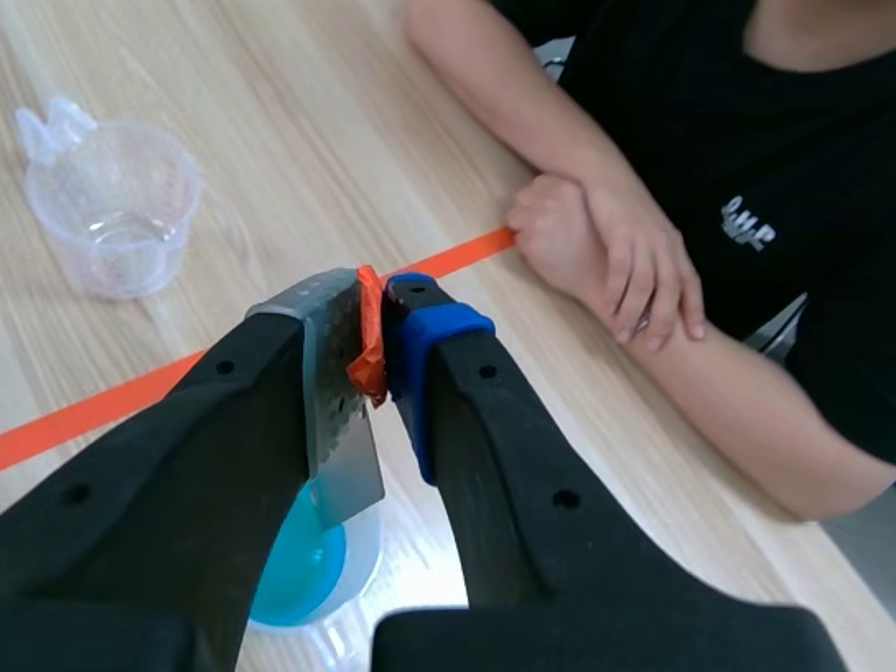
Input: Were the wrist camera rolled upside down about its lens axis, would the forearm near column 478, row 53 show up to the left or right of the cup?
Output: left
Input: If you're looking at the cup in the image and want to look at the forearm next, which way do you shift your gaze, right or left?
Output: right
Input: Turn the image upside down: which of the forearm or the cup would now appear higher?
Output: the cup
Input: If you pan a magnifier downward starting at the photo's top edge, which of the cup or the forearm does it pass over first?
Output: the forearm
